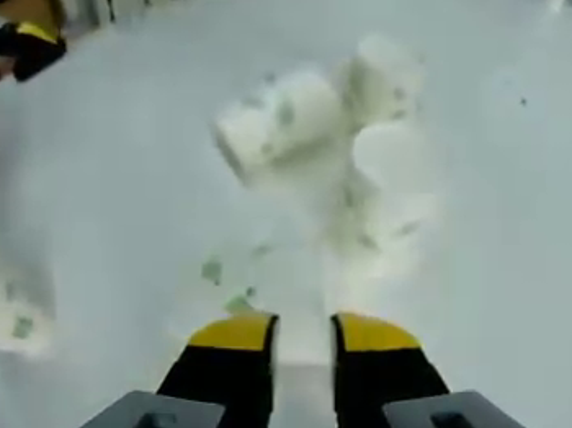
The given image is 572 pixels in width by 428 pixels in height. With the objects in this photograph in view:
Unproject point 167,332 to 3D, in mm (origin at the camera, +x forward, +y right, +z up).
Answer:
(205, -75, -78)

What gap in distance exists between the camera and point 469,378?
17.7 centimetres

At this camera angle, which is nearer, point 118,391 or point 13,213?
point 118,391

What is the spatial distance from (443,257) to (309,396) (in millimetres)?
129

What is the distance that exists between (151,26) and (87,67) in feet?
0.39

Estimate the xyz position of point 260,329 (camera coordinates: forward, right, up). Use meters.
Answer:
(0.101, -0.008, -0.035)

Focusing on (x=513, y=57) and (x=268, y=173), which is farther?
(x=513, y=57)

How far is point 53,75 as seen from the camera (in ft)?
1.28

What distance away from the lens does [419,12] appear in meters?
0.43

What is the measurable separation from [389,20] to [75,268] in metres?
0.47

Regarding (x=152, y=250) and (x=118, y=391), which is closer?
(x=118, y=391)

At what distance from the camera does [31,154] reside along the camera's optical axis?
11.89 inches

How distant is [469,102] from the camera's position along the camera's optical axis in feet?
1.03

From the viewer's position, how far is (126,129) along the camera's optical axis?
0.31 meters

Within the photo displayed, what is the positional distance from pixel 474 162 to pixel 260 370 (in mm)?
266

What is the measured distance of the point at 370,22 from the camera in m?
0.41

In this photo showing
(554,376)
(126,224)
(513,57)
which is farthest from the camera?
(513,57)

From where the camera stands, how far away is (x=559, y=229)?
0.737 feet

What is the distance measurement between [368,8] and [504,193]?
0.35 meters

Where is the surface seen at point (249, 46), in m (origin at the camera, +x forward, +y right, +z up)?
(0.383, -0.046, 0.200)

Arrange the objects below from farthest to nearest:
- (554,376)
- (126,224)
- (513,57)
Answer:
(513,57) → (126,224) → (554,376)

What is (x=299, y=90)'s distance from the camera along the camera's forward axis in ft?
0.77

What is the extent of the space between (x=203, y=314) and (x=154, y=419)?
157 millimetres
